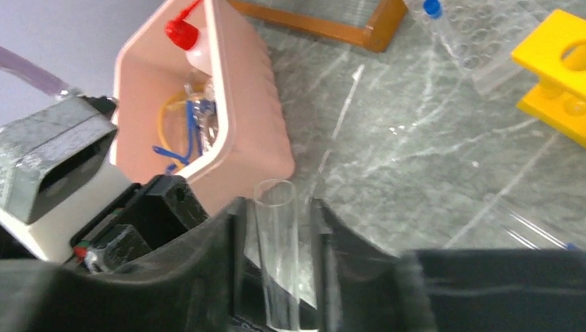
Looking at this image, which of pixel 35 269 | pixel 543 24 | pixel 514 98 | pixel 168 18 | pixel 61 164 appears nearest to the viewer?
pixel 35 269

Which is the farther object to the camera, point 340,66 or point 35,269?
point 340,66

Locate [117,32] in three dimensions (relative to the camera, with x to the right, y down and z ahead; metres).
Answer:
(-0.359, -0.274, 0.693)

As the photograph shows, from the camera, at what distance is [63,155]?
0.129m

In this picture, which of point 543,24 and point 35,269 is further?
point 543,24

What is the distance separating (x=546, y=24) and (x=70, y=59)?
2.422 ft

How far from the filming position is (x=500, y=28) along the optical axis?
332 millimetres

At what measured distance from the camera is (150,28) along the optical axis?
49.8 cm

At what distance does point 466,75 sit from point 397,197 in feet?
0.463

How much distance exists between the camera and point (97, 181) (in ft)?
0.575

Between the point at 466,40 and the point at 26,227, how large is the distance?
390mm

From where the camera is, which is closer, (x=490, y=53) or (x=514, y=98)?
(x=514, y=98)

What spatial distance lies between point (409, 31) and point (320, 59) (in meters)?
0.123

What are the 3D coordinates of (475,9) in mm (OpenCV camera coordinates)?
(189, -161, 351)

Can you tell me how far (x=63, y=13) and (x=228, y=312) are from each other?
0.722m

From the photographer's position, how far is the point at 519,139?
30.0 centimetres

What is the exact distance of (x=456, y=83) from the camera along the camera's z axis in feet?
1.138

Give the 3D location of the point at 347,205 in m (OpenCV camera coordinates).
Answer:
(0.061, 0.044, 0.387)

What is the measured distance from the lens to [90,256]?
14.9 centimetres

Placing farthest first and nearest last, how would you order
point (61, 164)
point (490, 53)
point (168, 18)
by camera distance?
point (168, 18), point (490, 53), point (61, 164)

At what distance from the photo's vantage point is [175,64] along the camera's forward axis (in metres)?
0.560

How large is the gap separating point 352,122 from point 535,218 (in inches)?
8.11

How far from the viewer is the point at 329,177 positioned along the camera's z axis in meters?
0.410
